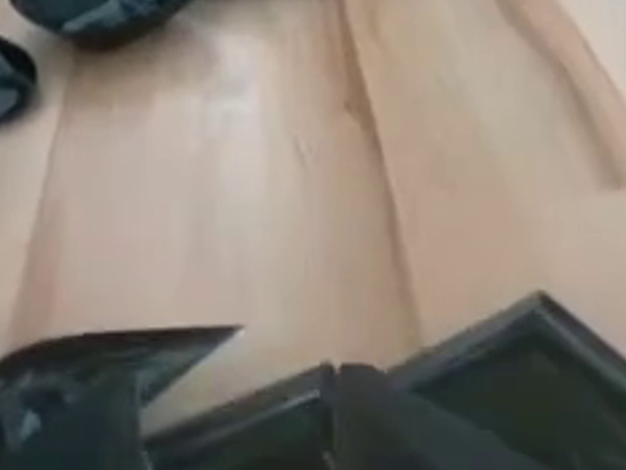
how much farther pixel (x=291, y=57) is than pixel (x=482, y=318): 129 millimetres
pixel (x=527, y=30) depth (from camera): 405 millimetres
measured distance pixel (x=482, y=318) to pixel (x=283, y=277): 67 millimetres
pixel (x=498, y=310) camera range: 286 millimetres
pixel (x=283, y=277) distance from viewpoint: 305 millimetres
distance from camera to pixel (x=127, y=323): 296 millimetres
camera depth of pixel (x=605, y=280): 292 millimetres
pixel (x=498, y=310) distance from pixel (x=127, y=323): 121 millimetres
